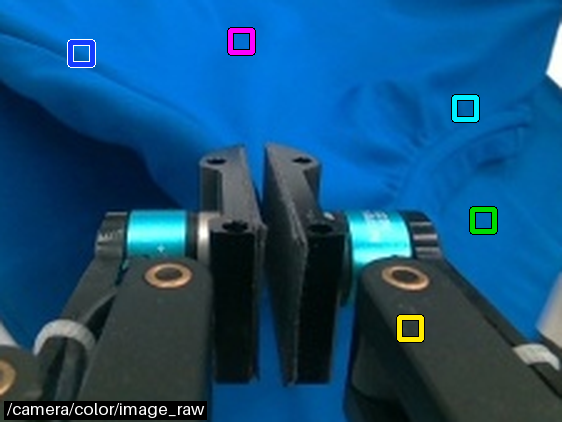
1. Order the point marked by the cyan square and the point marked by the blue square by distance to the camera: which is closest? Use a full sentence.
Between the point marked by the cyan square and the point marked by the blue square, the lens is nearest to the point marked by the blue square.
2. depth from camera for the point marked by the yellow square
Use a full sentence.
From the viewpoint of this photo, the point marked by the yellow square is 0.067 metres away.
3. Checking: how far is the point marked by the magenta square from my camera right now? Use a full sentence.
The point marked by the magenta square is at a depth of 0.237 metres.
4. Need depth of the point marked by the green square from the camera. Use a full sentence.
The camera is separated from the point marked by the green square by 0.265 metres.
